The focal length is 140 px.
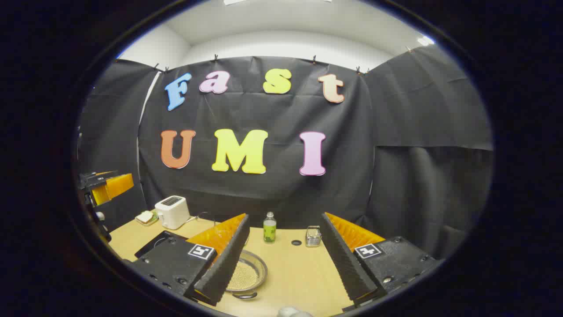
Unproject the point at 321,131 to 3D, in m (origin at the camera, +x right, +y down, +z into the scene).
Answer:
(0.251, -0.225, 0.873)

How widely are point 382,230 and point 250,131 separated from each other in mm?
1137

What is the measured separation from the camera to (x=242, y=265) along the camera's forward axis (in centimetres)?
41.9

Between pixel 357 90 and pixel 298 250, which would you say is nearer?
pixel 298 250

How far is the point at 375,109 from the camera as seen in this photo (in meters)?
0.83

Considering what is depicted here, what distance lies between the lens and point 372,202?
805 mm

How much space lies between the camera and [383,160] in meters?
0.77

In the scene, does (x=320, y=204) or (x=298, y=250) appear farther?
(x=320, y=204)

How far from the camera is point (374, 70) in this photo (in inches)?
28.90

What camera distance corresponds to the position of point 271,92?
88.1cm

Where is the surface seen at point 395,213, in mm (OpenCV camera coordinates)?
(669, 348, 579)

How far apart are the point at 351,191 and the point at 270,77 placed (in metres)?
1.10

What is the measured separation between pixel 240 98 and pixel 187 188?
0.79 m

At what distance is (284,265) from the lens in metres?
0.44

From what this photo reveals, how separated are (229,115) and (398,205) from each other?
1.26 m

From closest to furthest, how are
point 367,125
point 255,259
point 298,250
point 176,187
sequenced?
point 255,259 → point 298,250 → point 176,187 → point 367,125

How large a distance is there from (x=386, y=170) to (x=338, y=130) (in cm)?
45.0

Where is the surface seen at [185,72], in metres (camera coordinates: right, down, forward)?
(-0.820, -0.854, 0.725)

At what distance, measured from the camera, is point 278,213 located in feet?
2.83

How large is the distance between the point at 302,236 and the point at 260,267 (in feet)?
1.08

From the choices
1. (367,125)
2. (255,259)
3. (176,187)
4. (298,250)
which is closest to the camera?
(255,259)

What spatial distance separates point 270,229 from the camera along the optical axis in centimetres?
58.1
